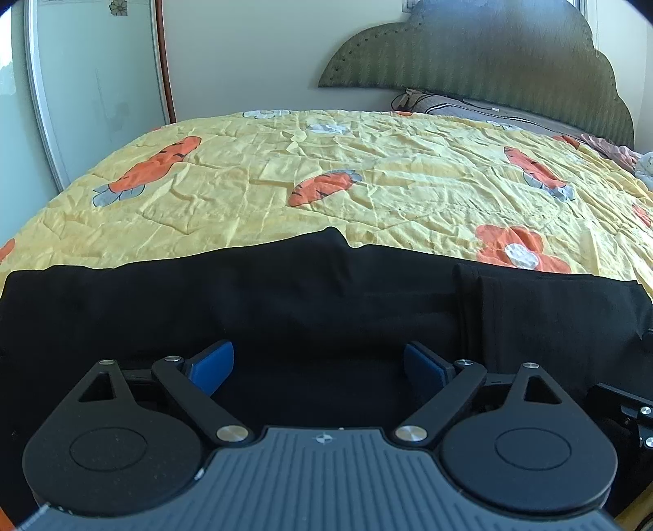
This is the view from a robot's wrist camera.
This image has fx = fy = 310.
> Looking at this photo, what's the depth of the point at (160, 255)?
Approximately 8.5 inches.
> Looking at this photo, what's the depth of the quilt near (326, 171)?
Approximately 13.2 inches.
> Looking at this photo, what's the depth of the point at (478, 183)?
Approximately 12.5 inches.
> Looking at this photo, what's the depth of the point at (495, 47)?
Approximately 36.8 inches.
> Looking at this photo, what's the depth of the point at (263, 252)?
Approximately 7.4 inches.
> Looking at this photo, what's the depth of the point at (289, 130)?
Approximately 18.3 inches.
